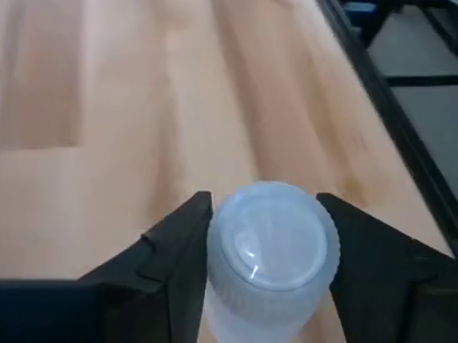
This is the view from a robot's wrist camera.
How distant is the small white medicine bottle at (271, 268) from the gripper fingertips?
2.6 centimeters
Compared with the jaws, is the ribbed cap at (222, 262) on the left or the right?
left
